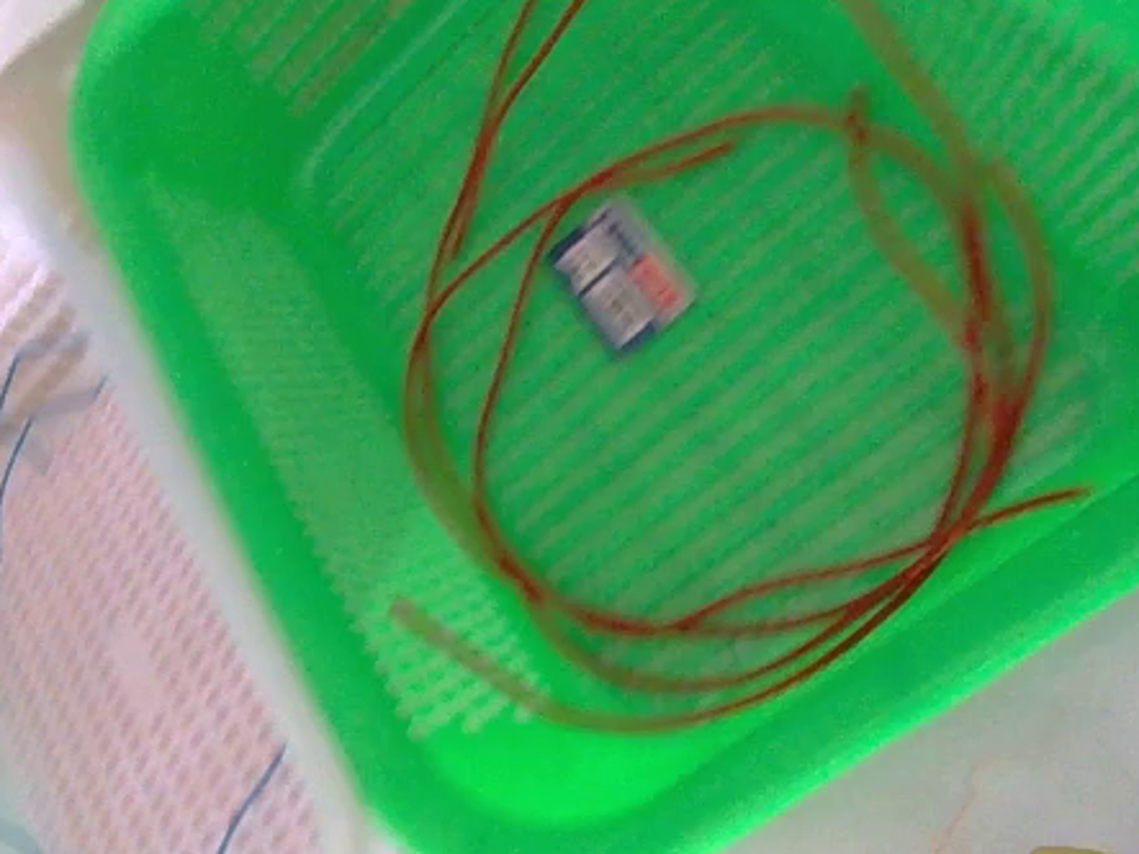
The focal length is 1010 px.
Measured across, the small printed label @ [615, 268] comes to 3.5 centimeters.
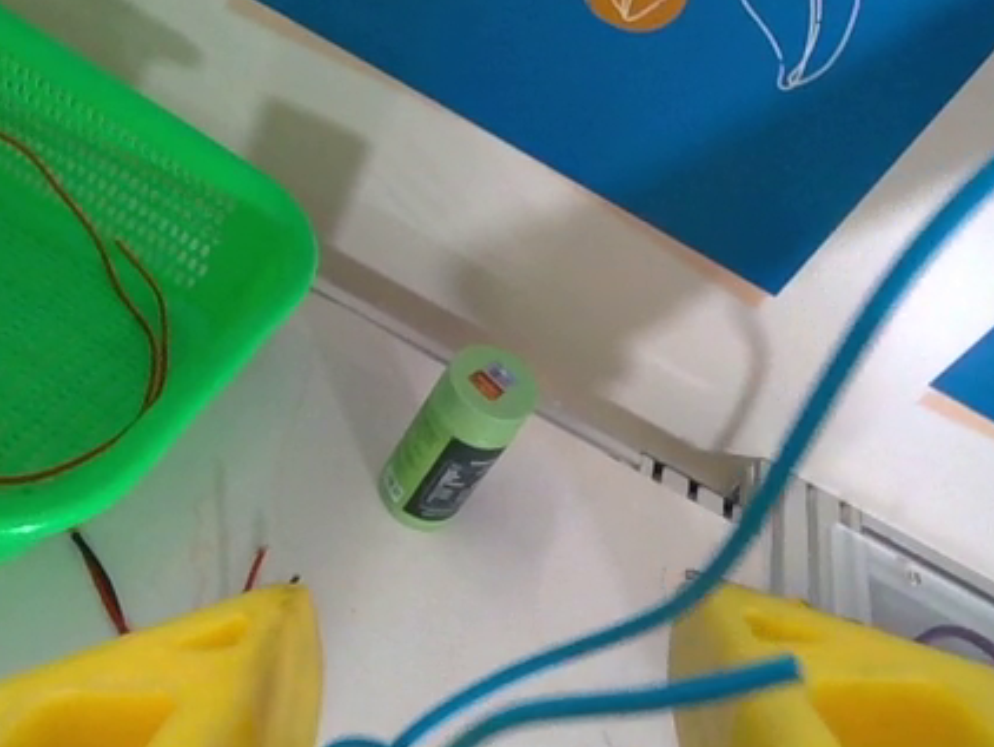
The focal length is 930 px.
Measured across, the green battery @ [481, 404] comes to 4.6 centimeters.
